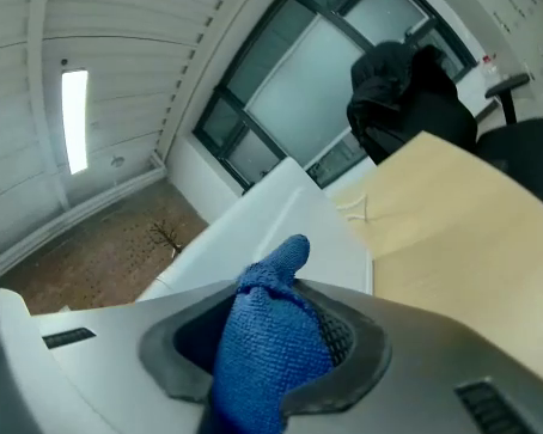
**What distance is the spot at pixel (251, 47) from the camera at?**
roughly 5.8 feet

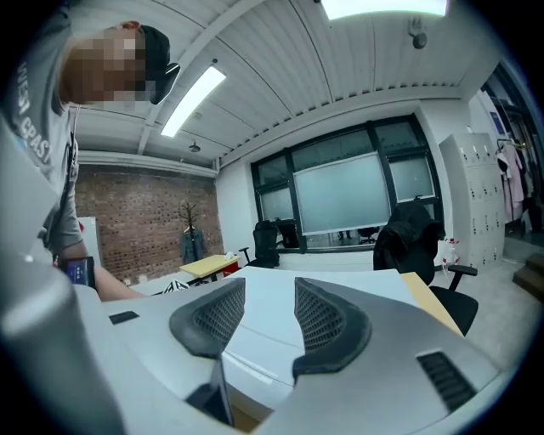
**What distance is the spot at pixel (292, 151) from the camera at?**
roughly 8.3 feet

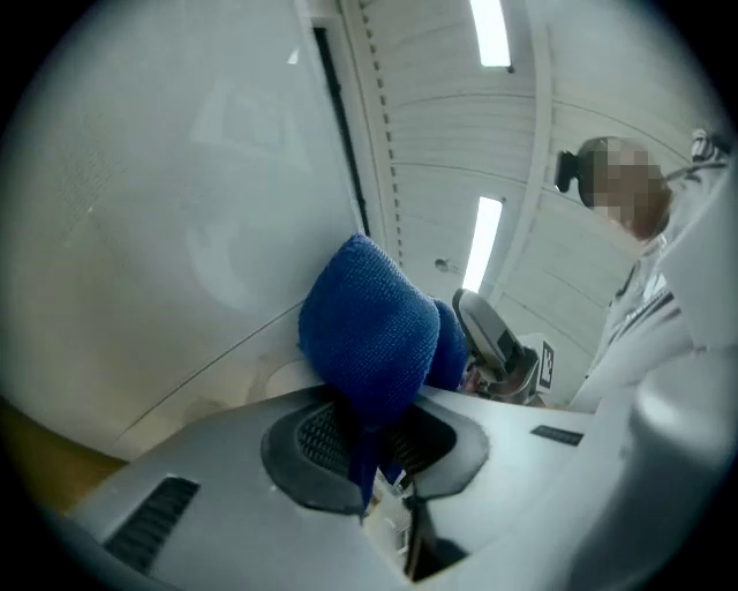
**What distance is the spot at pixel (490, 216) from the camera at?**
roughly 4.0 feet

